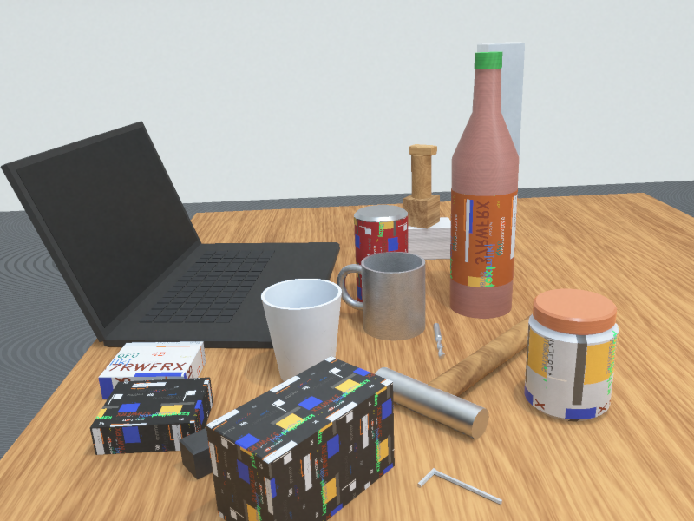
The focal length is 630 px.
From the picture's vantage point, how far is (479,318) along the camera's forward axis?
0.749m

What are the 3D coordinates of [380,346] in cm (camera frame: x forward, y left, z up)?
(69.3, -3.7, -9.5)

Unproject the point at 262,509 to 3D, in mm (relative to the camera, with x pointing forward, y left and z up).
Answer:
(407, 55, -162)

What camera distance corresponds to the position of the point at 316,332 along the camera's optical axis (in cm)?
59.3

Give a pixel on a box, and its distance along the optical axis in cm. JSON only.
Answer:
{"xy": [153, 363], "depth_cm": 62.2}

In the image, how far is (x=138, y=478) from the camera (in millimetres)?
497

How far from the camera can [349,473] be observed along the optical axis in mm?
453

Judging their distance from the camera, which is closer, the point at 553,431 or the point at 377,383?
the point at 377,383

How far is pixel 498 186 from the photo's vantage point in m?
0.695

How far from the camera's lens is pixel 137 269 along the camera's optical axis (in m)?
0.825

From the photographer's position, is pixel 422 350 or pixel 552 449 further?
pixel 422 350

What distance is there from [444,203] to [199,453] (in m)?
0.878

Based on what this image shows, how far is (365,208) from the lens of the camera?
77.6cm

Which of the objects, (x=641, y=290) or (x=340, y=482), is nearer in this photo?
(x=340, y=482)

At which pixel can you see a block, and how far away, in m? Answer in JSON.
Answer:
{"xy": [422, 149], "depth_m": 0.911}

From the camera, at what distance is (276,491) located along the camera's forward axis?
0.397m

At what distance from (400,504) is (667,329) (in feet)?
1.363

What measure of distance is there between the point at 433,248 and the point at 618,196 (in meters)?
0.531

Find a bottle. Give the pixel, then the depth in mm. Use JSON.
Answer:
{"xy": [484, 202], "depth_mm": 701}

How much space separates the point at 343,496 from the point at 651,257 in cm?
67.2
